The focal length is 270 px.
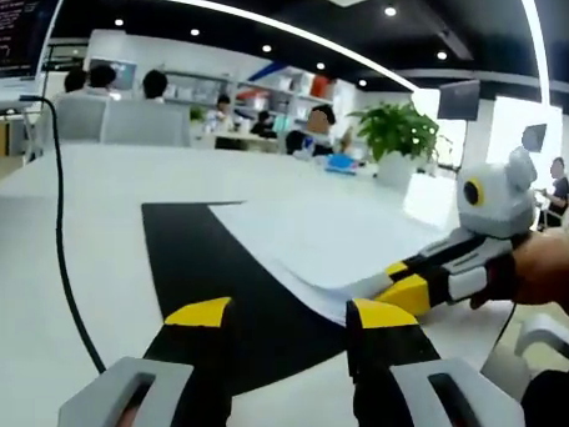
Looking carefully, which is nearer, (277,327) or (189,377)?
(189,377)

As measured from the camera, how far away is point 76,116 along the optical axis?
111.7 centimetres

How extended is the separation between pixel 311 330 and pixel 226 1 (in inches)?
174.30

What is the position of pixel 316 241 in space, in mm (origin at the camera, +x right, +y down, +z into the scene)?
(39, 35, 327)

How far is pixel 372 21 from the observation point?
10.309 ft

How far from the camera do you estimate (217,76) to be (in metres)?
4.680

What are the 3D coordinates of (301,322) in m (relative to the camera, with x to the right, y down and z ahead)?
(0.012, 0.080, 0.182)

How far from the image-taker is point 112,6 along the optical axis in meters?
2.668

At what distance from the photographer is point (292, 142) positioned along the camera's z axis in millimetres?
1861

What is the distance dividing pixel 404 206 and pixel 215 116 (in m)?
3.406

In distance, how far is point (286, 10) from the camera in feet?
10.641

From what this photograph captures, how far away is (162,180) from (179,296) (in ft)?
1.245

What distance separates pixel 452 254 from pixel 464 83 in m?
2.323

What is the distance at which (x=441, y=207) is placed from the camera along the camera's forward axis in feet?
2.213

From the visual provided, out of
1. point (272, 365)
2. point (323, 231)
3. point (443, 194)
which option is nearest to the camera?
point (272, 365)

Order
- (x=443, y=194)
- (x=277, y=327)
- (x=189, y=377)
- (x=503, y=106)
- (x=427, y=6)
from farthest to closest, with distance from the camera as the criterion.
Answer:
1. (x=503, y=106)
2. (x=427, y=6)
3. (x=443, y=194)
4. (x=277, y=327)
5. (x=189, y=377)

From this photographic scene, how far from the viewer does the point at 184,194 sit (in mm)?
435

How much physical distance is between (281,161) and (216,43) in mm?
4787

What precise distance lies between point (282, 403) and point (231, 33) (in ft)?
18.821

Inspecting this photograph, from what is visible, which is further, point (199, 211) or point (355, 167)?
point (355, 167)

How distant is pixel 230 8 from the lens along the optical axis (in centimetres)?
284.0

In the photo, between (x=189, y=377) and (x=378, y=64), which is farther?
(x=378, y=64)

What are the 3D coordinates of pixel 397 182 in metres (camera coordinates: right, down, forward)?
(0.411, -0.106, 0.896)
